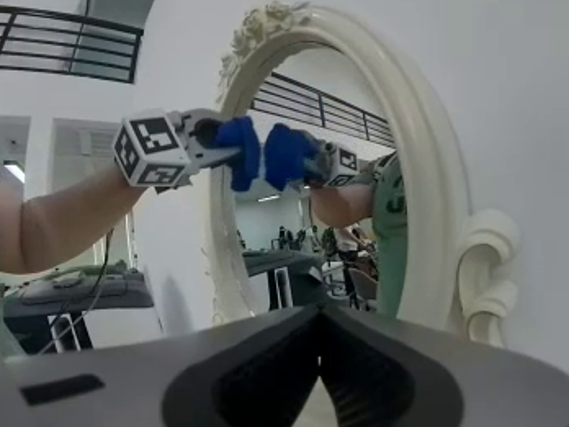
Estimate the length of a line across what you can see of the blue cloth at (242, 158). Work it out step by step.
Physical span ≈ 10.7 cm
Edge pixels: (229, 122), (251, 183)
Span in pixels = √((251 − 229)² + (183 − 122)²) = 65 px
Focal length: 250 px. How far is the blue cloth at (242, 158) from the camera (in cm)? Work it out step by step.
Depth = focal length × physical span ÷ span in pixels = 250 × 10.7 ÷ 65 = 41.2 cm
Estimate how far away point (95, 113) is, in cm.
186.2
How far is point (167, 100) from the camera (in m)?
0.963
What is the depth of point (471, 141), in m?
0.216
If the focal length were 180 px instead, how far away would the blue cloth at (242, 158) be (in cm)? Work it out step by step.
Depth = focal length × physical span ÷ span in pixels = 180 × 10.7 ÷ 65 = 29.6 cm
